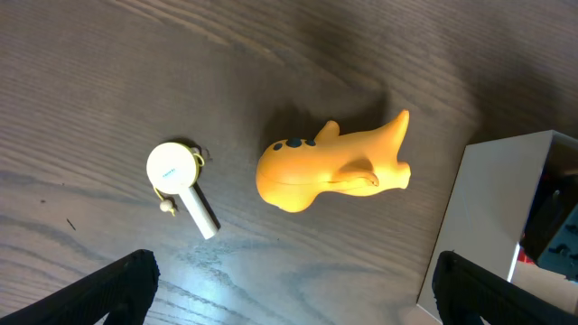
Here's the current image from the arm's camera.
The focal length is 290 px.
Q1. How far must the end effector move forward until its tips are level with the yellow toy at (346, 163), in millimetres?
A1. 153mm

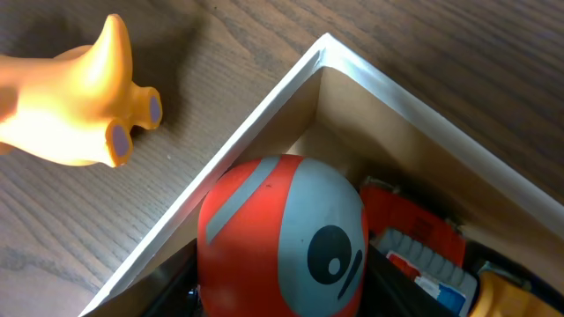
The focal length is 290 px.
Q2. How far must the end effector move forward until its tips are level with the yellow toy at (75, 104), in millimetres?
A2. 58mm

